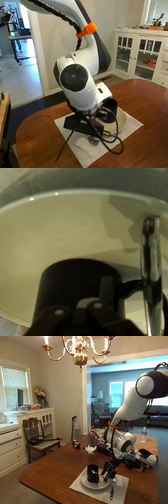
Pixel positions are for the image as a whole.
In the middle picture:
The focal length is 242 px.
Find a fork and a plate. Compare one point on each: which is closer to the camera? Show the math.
Fork: at (151, 267), depth ~ 16.2 cm
Plate: at (0, 254), depth ~ 19.0 cm
Comparison: 16.2 < 19.0
Closer to the camera: fork
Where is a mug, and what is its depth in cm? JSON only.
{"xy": [73, 287], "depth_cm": 19.6}
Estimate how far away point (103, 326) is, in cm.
10.0
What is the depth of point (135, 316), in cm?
28.7
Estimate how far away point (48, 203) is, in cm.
13.9
